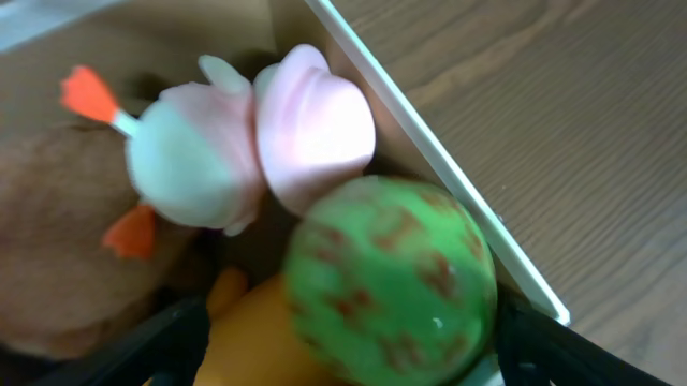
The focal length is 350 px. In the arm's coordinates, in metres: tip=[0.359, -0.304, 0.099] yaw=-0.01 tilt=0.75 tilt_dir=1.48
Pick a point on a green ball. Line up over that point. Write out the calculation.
Green ball: pixel (392, 278)
Going straight down, the gripper lands at: (342, 316)
Gap right in the image ≈ 0.011 m
Gap up in the image ≈ 0.009 m
Image right, in the arm's axes = (cos(yaw), sin(yaw)) = (cos(-0.01), sin(-0.01)) = (1.000, -0.010)
Image up, in the arm's axes = (-sin(yaw), cos(yaw)) = (0.010, 1.000)
Move = gap right × image right + gap up × image up = 0.011 × (1.000, -0.010) + 0.009 × (0.010, 1.000) = (0.011, 0.009) m
Goal = tip + move = (0.359, -0.304) + (0.011, 0.009) = (0.370, -0.295) m
Distance to move = √(0.011² + 0.009²) = 0.014 m
Lined up already (within 0.02 m)? 0.014 < 0.02, so yes
